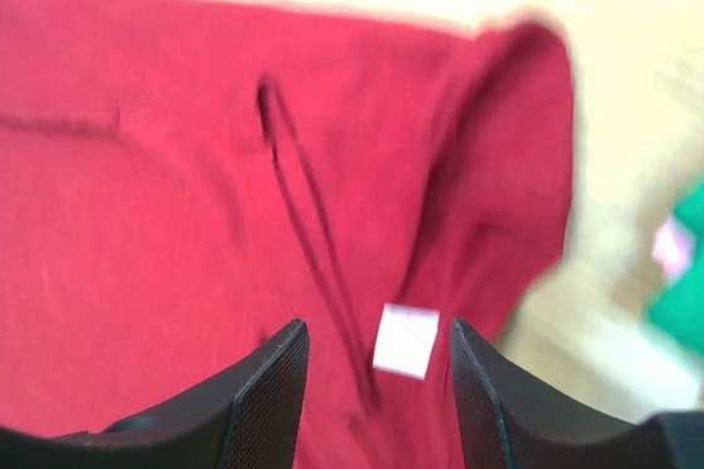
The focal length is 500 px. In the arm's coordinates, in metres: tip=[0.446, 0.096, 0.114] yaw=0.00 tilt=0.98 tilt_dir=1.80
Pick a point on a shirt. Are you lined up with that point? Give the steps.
Shirt: pixel (140, 237)
Going straight down, the gripper lands at: (444, 317)
Offset right in the picture ≈ -0.189 m
Offset up in the picture ≈ 0.048 m
Picture right, in the arm's axes = (cos(yaw), sin(yaw)) = (cos(0.00), sin(0.00)) = (1.000, 0.000)
Picture up, in the arm's axes = (-sin(yaw), cos(yaw)) = (0.000, 1.000)
Move = offset right · picture right + offset up · picture up = -0.189 · (1.000, 0.000) + 0.048 · (0.000, 1.000) = (-0.189, 0.048) m
New position = tip + move = (0.446, 0.096) + (-0.189, 0.048) = (0.257, 0.144) m
Distance to move = √((-0.189)² + 0.048²) = 0.195 m
Lined up (within 0.02 m)? 0.195 ≥ 0.02, so no
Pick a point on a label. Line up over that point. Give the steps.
Label: pixel (406, 341)
Going straight down, the gripper lands at: (444, 317)
Offset right in the picture ≈ -0.019 m
Offset up in the picture ≈ -0.011 m
Picture right, in the arm's axes = (cos(yaw), sin(yaw)) = (cos(0.00), sin(0.00)) = (1.000, 0.000)
Picture up, in the arm's axes = (-sin(yaw), cos(yaw)) = (0.000, 1.000)
Move = offset right · picture right + offset up · picture up = -0.019 · (1.000, 0.000) + (-0.011) · (0.000, 1.000) = (-0.019, -0.011) m
New position = tip + move = (0.446, 0.096) + (-0.019, -0.011) = (0.427, 0.085) m
Distance to move = √((-0.019)² + (-0.011)²) = 0.022 m
Lined up before moving (within 0.02 m)? 0.022 ≥ 0.02, so no
